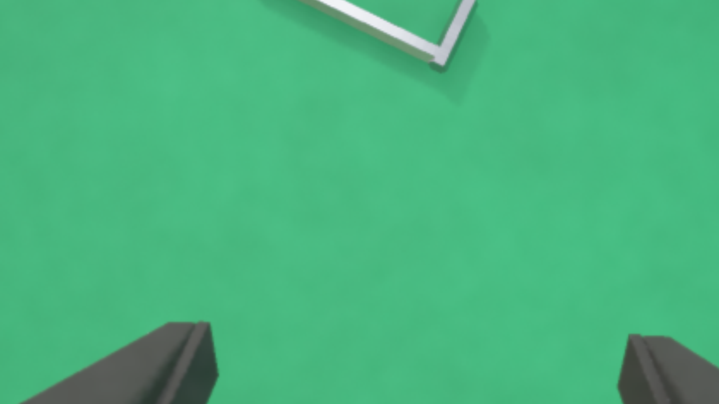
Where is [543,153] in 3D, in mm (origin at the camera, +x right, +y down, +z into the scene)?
(61, -16, 207)

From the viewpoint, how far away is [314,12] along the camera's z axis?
213 mm

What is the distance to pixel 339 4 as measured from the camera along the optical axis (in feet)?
0.679

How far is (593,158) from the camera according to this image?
0.680 feet

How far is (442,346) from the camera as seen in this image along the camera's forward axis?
0.192 meters

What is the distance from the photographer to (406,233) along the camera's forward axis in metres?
0.199

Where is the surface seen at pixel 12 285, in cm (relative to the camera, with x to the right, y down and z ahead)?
(-9.5, 2.3, 19.0)

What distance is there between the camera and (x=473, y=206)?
0.662 ft

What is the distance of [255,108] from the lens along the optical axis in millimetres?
205

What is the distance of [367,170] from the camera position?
20.2cm
